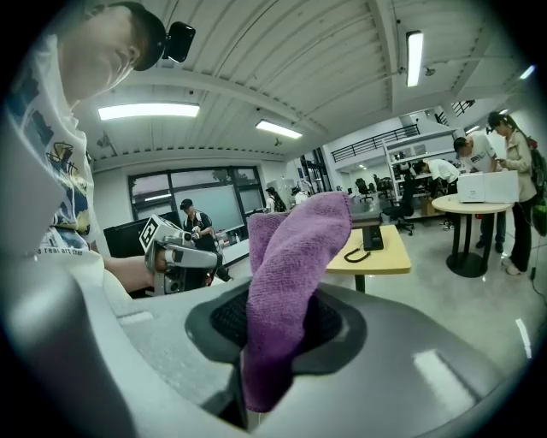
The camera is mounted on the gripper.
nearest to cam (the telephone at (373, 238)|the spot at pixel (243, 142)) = The telephone at (373, 238)
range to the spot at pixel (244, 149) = 3.25 m
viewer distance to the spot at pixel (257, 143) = 3.10 m
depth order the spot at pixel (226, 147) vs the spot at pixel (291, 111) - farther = The spot at pixel (226, 147)
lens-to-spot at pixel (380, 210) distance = 3.04 m
